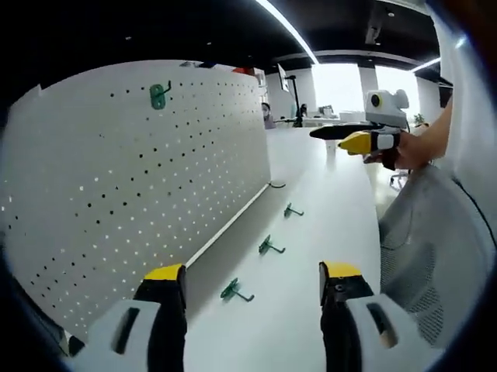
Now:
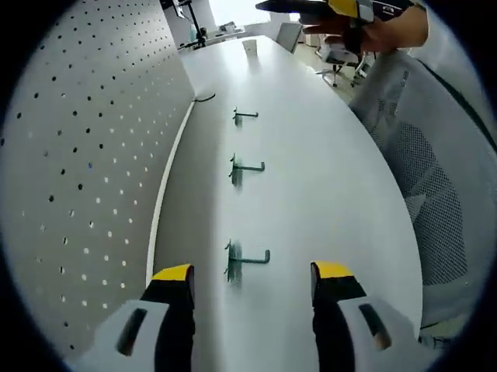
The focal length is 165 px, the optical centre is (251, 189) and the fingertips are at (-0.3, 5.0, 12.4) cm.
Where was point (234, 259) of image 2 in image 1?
[233, 290]
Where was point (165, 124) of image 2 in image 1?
[229, 191]
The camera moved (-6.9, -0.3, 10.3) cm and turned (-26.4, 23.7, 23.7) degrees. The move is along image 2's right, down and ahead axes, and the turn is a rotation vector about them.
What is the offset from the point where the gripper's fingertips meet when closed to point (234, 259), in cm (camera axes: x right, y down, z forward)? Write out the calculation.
Match in image 1: (233, 290)
Lens distortion: too large to triangulate
Depth by eye: about 16.4 cm
Right of the camera: about -1.8 cm
Down from the camera: about 7.5 cm
Offset = (right, down, depth) - fingertips = (-1.8, 7.5, 16.4) - (-0.3, 5.0, 12.4) = (-1.5, 2.5, 4.0) cm
If I closed now, would that point be between the fingertips? no
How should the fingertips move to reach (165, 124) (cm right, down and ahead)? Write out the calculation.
Match in image 1: (229, 191)
Lens distortion: too large to triangulate
Depth by eye: about 24.4 cm
Right of the camera: about -15.1 cm
Down from the camera: about -11.5 cm
Offset = (right, down, depth) - fingertips = (-15.1, -11.5, 24.4) - (-0.3, 5.0, 12.4) = (-14.8, -16.5, 12.0) cm
If I closed now, would that point be between the fingertips? no
